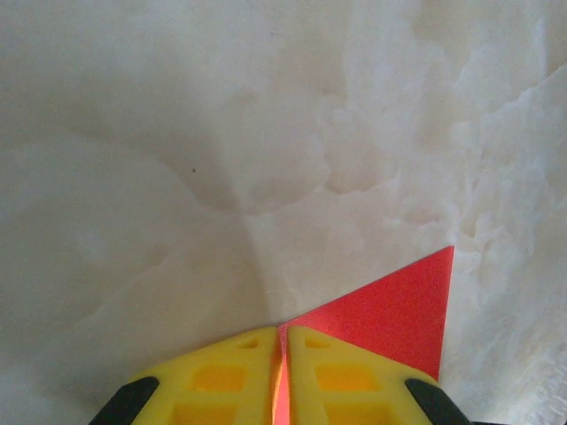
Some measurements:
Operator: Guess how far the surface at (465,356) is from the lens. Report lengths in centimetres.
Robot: Close to 16.6 cm.
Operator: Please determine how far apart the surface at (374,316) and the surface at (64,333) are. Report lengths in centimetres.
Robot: Straight line: 9.0 cm.
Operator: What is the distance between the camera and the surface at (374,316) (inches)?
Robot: 4.6 in or so.
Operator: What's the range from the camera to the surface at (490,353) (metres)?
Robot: It's about 0.184 m away.
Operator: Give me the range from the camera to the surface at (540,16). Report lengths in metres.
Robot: The depth is 0.130 m.
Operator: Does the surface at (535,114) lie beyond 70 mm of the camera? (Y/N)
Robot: Y
